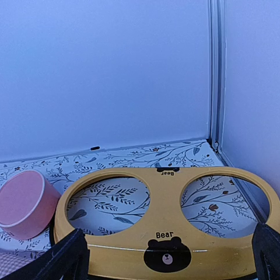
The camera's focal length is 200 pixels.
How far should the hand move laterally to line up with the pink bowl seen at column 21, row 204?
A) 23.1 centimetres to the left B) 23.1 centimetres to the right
A) 23.1 centimetres to the left
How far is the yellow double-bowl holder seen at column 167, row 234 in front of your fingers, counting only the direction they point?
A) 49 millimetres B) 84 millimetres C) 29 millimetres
B) 84 millimetres
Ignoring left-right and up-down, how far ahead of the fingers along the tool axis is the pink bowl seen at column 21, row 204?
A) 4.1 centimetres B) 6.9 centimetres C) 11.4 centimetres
C) 11.4 centimetres
